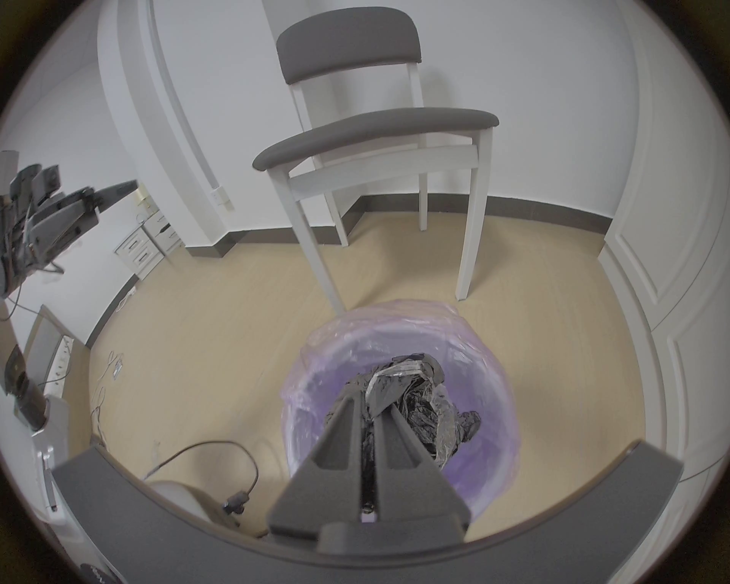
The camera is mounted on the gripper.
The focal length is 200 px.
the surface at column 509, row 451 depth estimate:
11.8 centimetres.
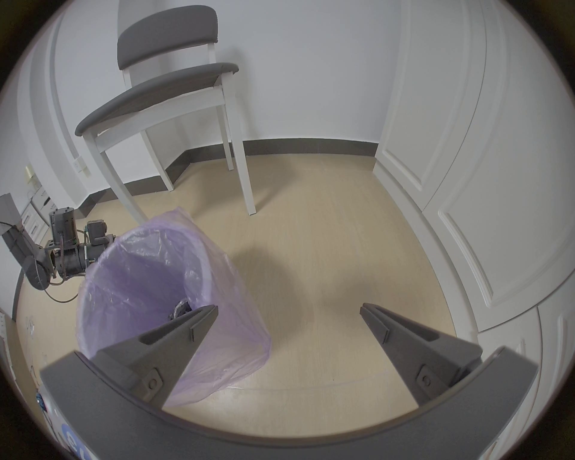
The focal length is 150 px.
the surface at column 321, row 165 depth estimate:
75.4 centimetres.
